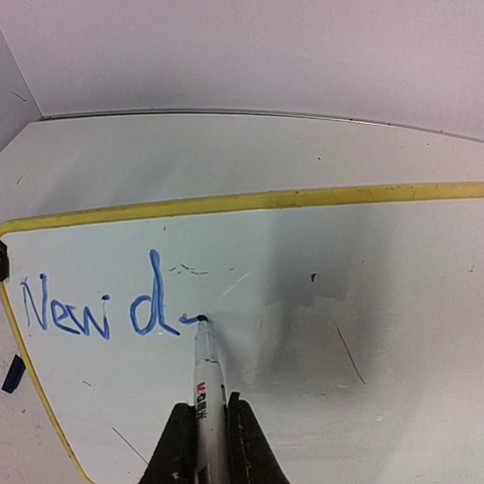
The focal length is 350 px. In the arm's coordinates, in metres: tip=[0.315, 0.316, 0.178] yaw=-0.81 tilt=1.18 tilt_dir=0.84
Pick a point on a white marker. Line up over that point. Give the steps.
White marker: at (208, 378)
Going straight down, the gripper lands at: (258, 464)
Gap right in the picture ≈ -0.002 m
Gap up in the picture ≈ 0.013 m
Picture right, in the arm's axes = (cos(yaw), sin(yaw)) = (cos(-0.81), sin(-0.81)) = (0.689, -0.724)
Picture up, in the arm's axes = (-sin(yaw), cos(yaw)) = (0.724, 0.689)
Move = gap right × picture right + gap up × picture up = -0.002 × (0.689, -0.724) + 0.013 × (0.724, 0.689) = (0.008, 0.010) m
New position = tip + move = (0.315, 0.316) + (0.008, 0.010) = (0.323, 0.326) m
Distance to move = √(0.008² + 0.010²) = 0.013 m
Lined up before the move (within 0.02 m)? 0.013 < 0.02, so yes
